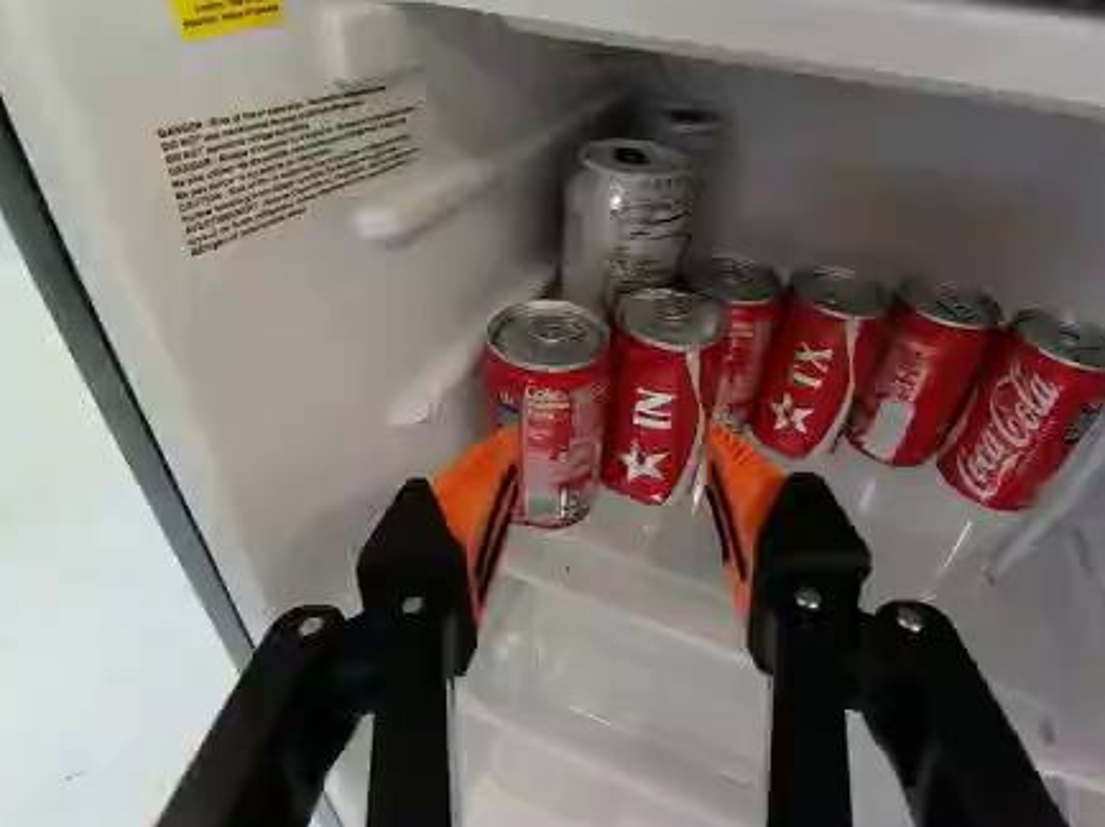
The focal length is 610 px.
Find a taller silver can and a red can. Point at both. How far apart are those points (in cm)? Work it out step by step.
Taller silver can: at (631, 192), depth ≈ 29.2 cm
Red can: at (1057, 371), depth ≈ 29.0 cm
Gap in the image plane ≈ 22.1 cm
Depth gap = 29.2 - 29.0 = 0.2 cm
Total distance = √(gap in the image plane² + depth gap²) = √(22.1² + 0.2²) = 22.1 cm
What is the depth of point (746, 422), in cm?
36.4
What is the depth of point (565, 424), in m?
0.263
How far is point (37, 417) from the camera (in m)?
0.845
